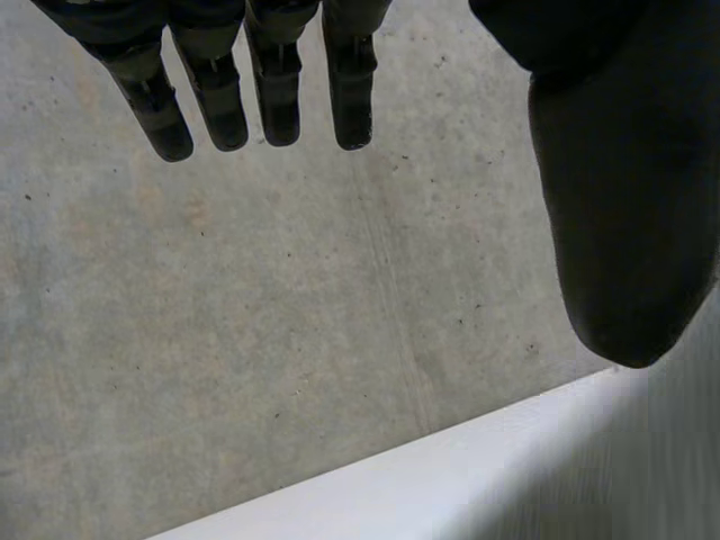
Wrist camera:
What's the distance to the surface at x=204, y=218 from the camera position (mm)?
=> 617 millimeters
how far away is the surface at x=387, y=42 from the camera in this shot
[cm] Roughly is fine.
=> 70 centimeters
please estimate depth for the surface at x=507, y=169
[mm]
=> 738 millimeters
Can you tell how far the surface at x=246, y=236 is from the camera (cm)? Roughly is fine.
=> 63 centimeters
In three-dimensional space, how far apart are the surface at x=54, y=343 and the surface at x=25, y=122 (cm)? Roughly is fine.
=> 29 centimeters
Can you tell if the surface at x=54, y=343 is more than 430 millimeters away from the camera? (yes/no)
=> yes
